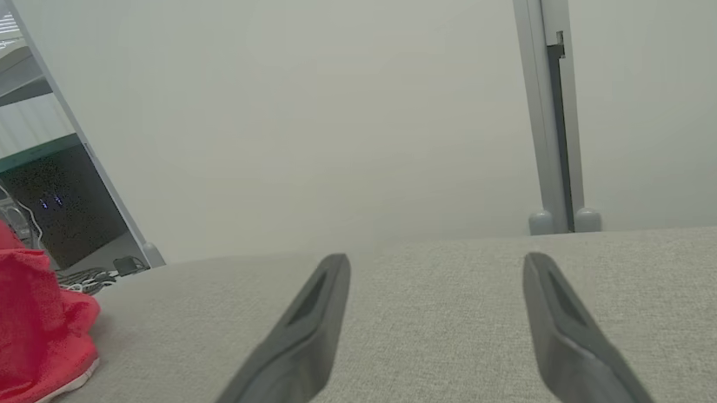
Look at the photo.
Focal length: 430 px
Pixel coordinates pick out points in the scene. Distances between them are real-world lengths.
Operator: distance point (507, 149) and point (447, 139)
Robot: 96mm.
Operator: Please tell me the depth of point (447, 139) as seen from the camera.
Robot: 670mm.
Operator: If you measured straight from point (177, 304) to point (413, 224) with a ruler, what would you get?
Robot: 412mm.
